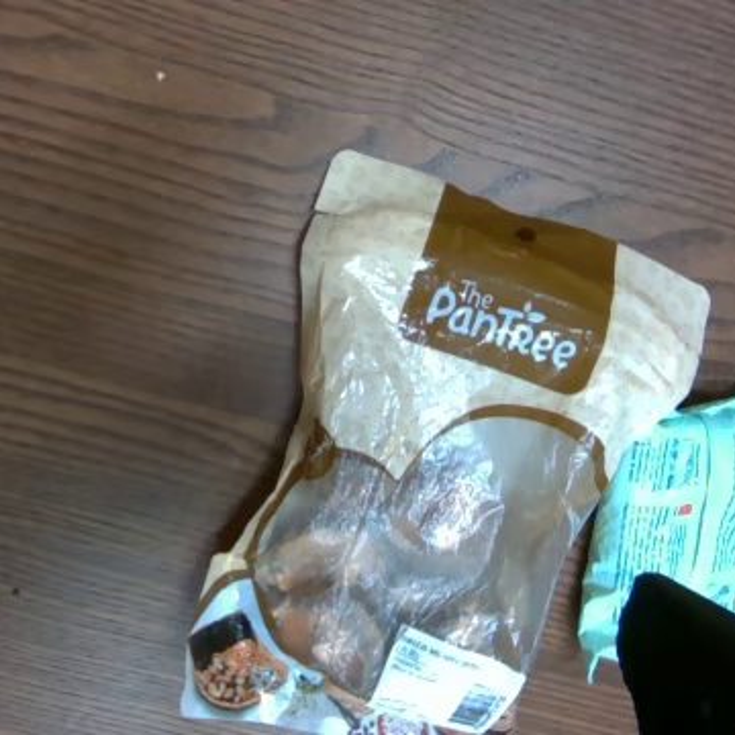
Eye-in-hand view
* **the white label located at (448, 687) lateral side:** right
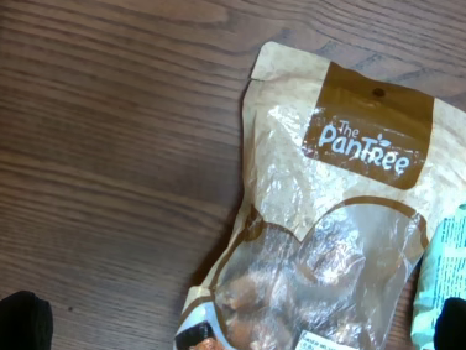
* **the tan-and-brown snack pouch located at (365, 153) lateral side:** right
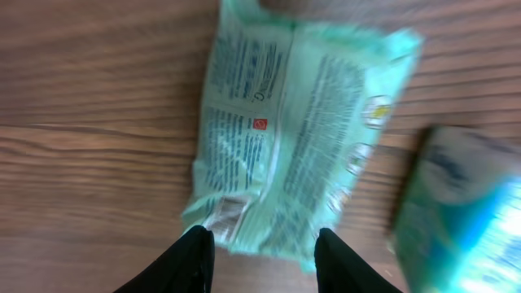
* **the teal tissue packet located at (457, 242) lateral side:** right
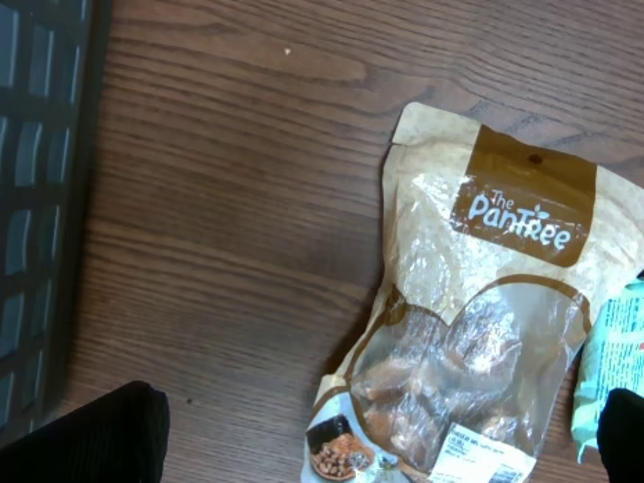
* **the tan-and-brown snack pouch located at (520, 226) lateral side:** right
